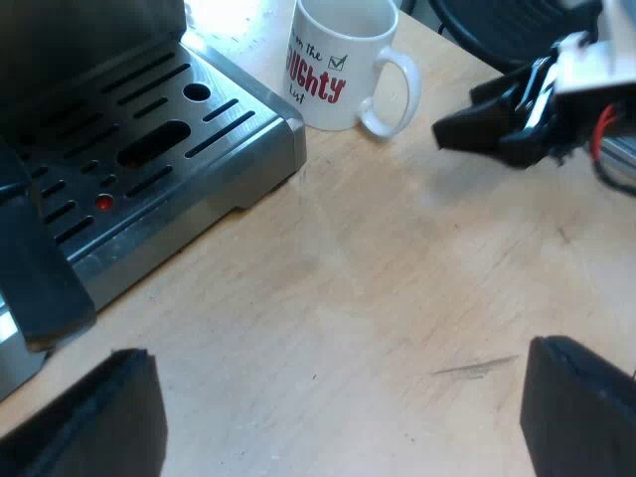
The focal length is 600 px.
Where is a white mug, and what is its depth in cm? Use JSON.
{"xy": [338, 65], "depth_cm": 45.6}
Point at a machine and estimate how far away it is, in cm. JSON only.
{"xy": [35, 278], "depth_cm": 17.0}
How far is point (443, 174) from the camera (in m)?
0.516
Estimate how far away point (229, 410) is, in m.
0.359
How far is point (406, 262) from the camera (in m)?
0.453
